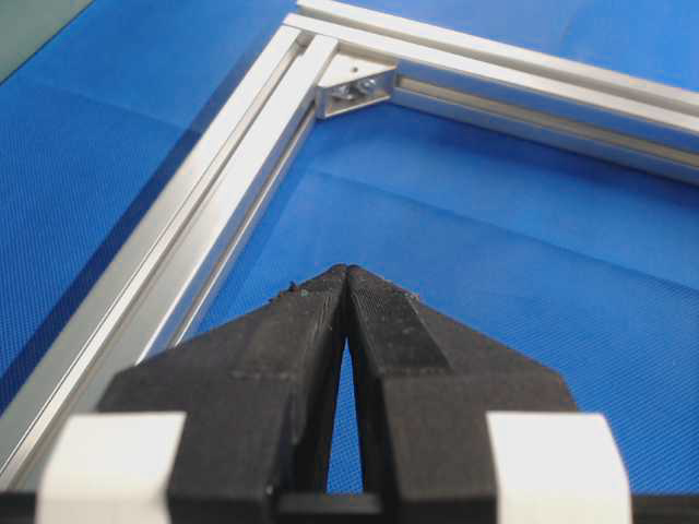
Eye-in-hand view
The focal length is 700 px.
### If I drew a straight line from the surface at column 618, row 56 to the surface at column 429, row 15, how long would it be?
10.8 centimetres

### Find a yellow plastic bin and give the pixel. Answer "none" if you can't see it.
none

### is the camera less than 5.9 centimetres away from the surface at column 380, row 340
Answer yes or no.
no

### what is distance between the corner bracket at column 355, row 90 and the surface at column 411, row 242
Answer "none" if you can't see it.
8.7 centimetres

